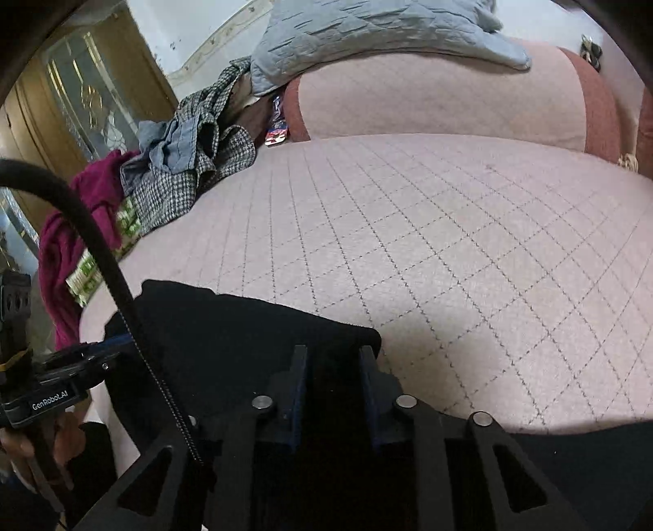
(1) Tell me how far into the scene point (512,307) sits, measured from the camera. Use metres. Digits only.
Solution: 0.124
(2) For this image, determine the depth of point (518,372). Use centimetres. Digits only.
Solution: 10.0
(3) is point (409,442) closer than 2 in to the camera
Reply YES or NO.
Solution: NO
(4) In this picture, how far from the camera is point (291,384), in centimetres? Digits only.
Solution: 8.7
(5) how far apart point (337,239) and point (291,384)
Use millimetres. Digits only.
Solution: 157
